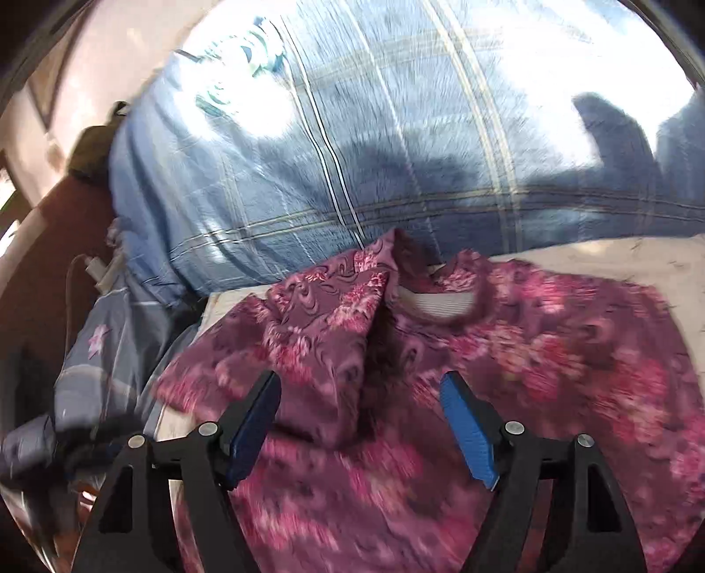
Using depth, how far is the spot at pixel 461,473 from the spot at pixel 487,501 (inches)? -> 1.0
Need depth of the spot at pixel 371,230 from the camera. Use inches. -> 11.0
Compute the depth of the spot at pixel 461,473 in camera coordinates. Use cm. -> 12.9
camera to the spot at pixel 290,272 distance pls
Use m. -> 0.355
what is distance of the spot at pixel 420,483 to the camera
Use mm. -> 135
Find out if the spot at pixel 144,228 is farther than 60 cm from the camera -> no
